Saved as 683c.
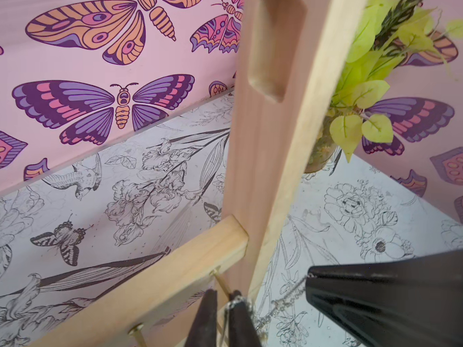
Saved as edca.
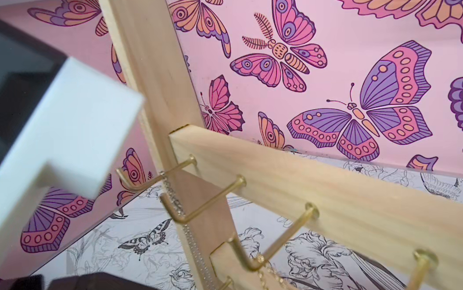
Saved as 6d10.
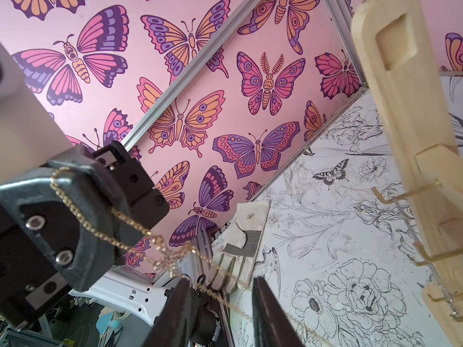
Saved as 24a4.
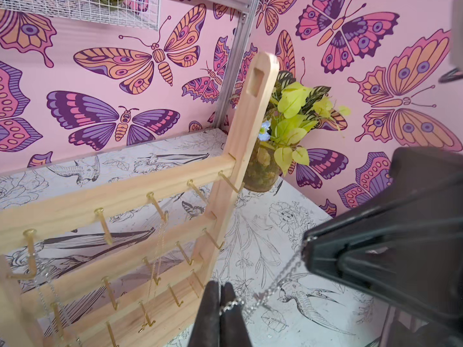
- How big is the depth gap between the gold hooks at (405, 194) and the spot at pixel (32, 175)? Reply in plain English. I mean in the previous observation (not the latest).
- The difference in camera distance, the gold hooks at (405, 194) minus the spot at pixel (32, 175), is 0.057 meters.
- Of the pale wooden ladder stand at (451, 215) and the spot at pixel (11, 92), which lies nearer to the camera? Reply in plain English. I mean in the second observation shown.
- Of the pale wooden ladder stand at (451, 215) and the spot at pixel (11, 92), the one in front from the camera's view is the pale wooden ladder stand at (451, 215).
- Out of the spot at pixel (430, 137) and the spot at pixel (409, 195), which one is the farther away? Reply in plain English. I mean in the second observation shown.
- Of the spot at pixel (430, 137) and the spot at pixel (409, 195), the more remote from the camera is the spot at pixel (430, 137).
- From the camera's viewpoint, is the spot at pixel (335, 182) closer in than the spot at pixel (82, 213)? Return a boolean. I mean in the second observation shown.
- true
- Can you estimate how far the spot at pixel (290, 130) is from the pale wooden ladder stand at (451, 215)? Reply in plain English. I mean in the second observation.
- The actual distance between the pale wooden ladder stand at (451, 215) and the spot at pixel (290, 130) is close to 0.618 meters.
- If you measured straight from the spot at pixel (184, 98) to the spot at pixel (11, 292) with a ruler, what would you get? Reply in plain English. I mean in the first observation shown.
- Going straight from the spot at pixel (184, 98) to the spot at pixel (11, 292) covers 0.504 meters.
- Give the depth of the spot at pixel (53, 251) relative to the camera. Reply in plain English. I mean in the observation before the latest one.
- The z-distance from the camera to the spot at pixel (53, 251) is 0.102 meters.
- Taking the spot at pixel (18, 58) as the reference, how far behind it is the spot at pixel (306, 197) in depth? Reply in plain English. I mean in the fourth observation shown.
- Along the optical axis, the spot at pixel (306, 197) is offset behind the spot at pixel (18, 58) by 0.306 meters.
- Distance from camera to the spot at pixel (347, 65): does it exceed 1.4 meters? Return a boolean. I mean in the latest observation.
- false
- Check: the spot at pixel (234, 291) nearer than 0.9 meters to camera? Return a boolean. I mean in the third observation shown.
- true
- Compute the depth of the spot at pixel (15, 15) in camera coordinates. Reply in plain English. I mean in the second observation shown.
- Relative to the camera, the spot at pixel (15, 15) sits at a depth of 0.600 meters.
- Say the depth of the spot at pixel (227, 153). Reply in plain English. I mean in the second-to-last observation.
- The range from the camera to the spot at pixel (227, 153) is 0.690 meters.
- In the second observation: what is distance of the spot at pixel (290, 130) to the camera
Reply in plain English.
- The depth of the spot at pixel (290, 130) is 0.683 meters.
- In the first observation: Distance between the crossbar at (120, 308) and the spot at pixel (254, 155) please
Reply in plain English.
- Measured point to point, the crossbar at (120, 308) and the spot at pixel (254, 155) are 0.077 meters apart.
